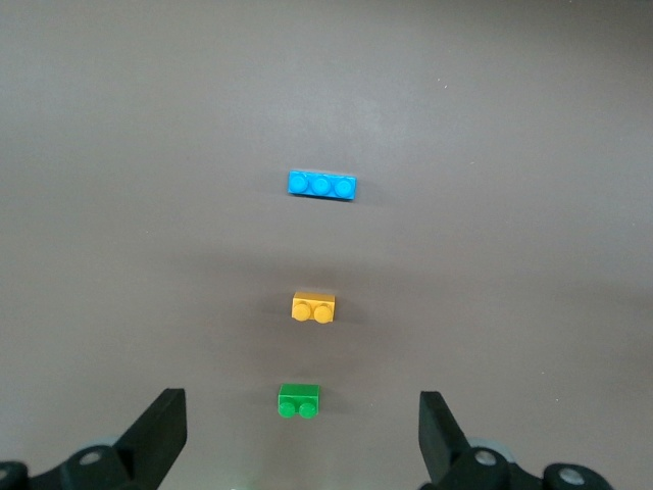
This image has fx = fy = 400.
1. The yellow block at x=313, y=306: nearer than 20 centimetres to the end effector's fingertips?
No.
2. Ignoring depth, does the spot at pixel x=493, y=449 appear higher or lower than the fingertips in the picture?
Lower.
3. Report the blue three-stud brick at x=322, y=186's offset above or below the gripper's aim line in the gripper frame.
Up 4.5 inches.
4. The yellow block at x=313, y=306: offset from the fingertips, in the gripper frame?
Left 0.6 inches; down 2.4 inches; forward 16.7 inches.
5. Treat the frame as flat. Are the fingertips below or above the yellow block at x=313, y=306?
Below.
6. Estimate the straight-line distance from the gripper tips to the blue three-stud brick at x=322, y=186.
16.3 inches.
